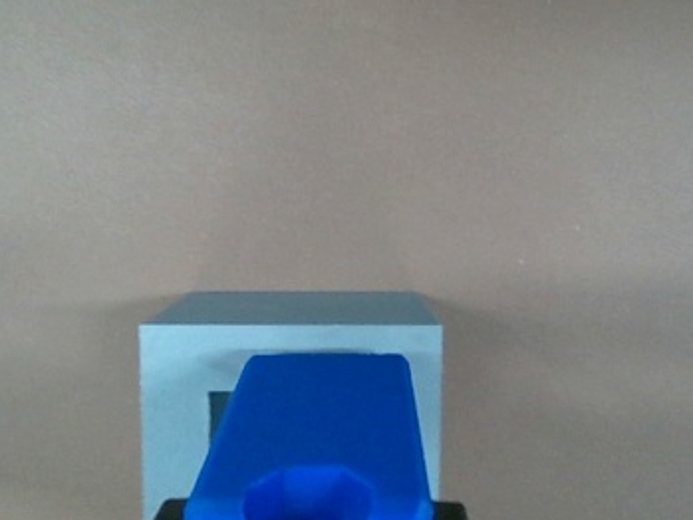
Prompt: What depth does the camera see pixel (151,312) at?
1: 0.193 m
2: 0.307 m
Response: 2

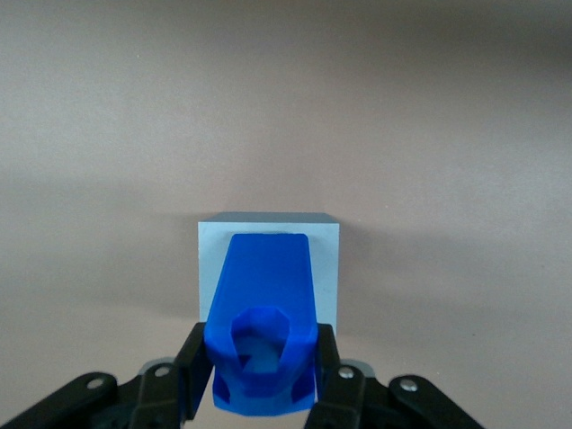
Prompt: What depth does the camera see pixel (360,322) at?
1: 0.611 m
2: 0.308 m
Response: 2

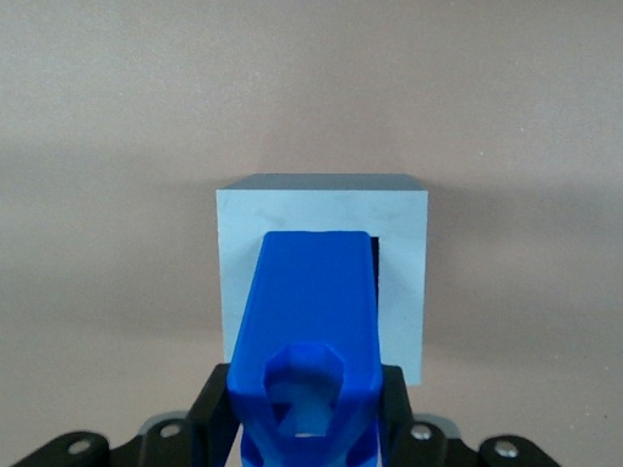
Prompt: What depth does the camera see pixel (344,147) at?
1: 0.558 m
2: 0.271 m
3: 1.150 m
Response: 2

